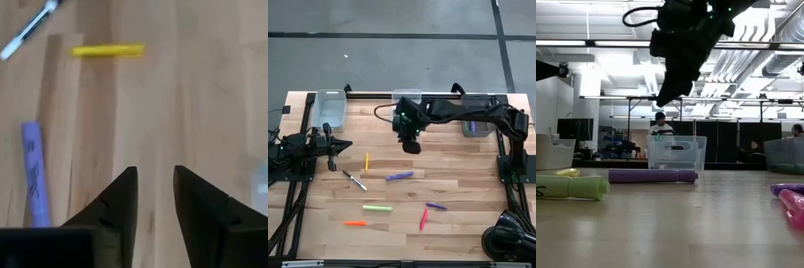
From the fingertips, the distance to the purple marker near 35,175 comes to 17 cm.
